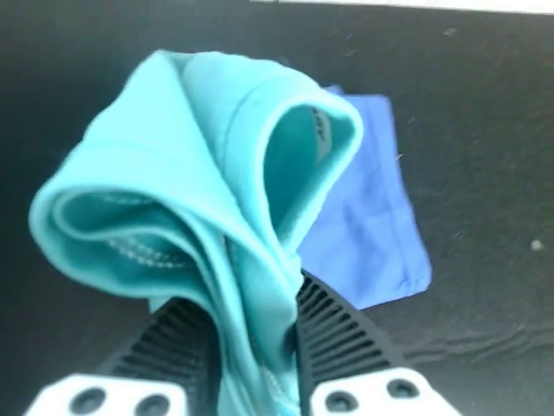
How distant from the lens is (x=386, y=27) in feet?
1.139

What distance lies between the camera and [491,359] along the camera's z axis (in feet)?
0.979

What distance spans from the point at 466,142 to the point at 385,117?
75mm

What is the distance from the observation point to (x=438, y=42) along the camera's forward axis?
0.352 meters

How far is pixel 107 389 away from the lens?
0.074 metres

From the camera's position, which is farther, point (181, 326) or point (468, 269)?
point (468, 269)

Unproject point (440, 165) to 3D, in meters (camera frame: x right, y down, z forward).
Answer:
(0.127, -0.035, 0.326)

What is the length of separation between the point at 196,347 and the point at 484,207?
29.9cm

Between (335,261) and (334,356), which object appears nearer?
(334,356)

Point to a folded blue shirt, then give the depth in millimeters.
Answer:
(364, 226), 302 millimeters

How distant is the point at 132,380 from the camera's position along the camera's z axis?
0.077m

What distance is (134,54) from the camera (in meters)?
0.307

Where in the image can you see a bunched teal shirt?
(200, 200)

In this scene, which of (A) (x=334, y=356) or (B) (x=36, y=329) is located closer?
(A) (x=334, y=356)

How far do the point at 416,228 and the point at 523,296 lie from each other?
0.102m

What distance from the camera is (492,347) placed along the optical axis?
11.82 inches

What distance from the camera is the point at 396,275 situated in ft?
0.979

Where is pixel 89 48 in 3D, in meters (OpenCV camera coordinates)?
(-0.153, -0.123, 0.303)
